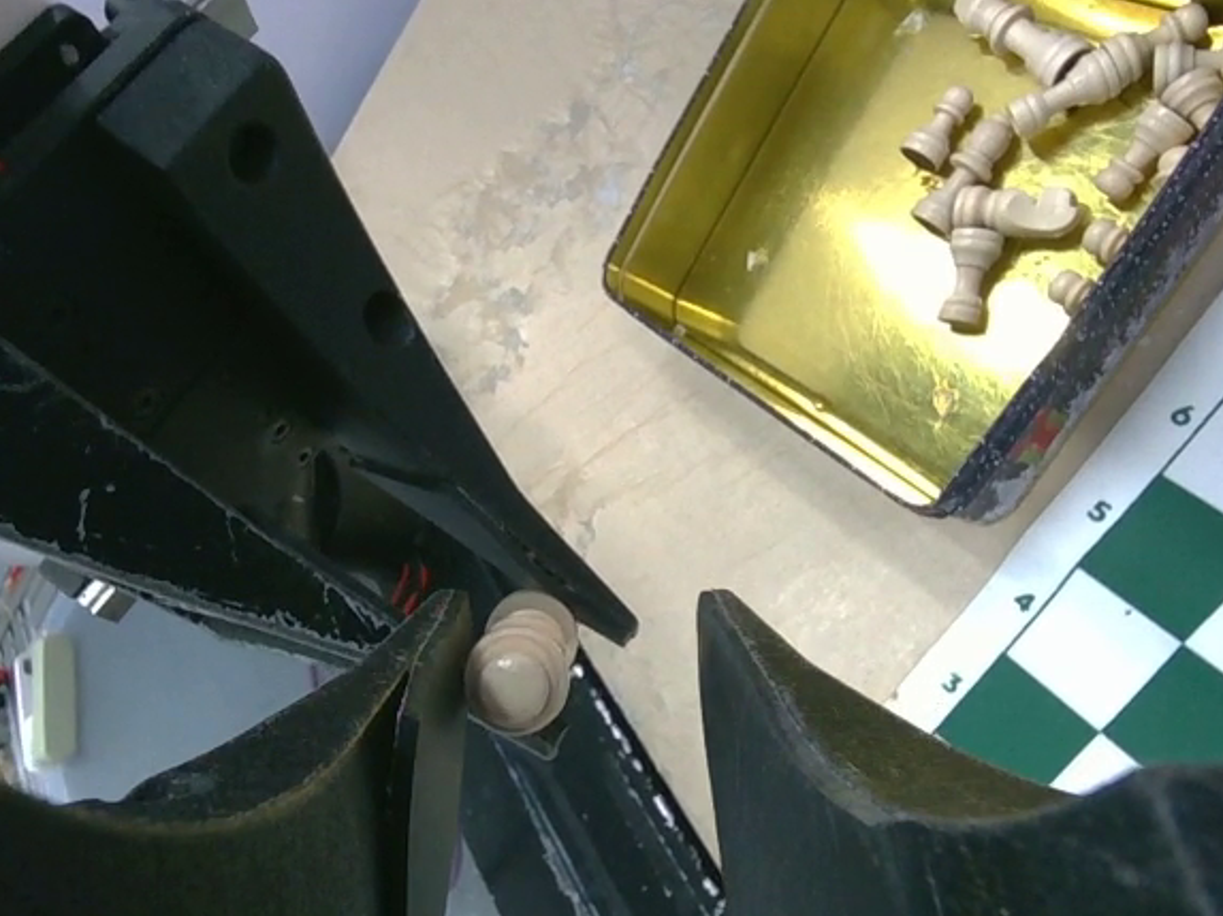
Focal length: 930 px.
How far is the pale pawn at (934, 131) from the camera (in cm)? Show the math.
Physical size ≈ 2.9 cm
Opposite edges: (917, 164), (958, 87)
Size in pixels = √((958 - 917)² + (164 - 87)²) = 87 px
Depth = focal length · physical size / size in pixels = 930 · 2.9 / 87 = 31.0 cm
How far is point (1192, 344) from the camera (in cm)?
27.8
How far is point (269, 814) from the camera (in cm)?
5.9
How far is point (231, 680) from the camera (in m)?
0.614
